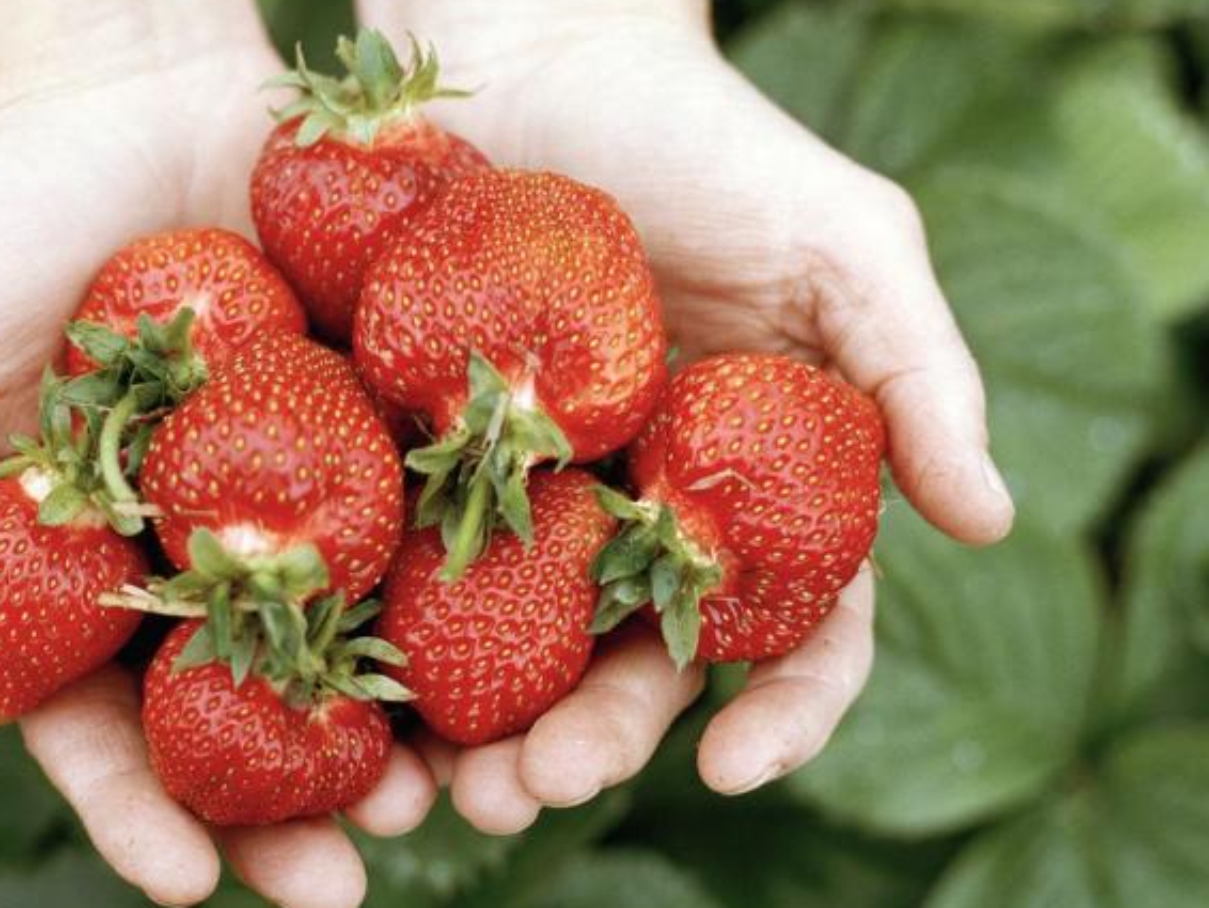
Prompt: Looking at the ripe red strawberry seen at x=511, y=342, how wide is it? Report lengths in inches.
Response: About 2.0 inches.

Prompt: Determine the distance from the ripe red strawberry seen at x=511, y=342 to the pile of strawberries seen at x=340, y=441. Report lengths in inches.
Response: About 1.3 inches.

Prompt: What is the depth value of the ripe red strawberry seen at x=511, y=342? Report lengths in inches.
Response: About 19.2 inches.

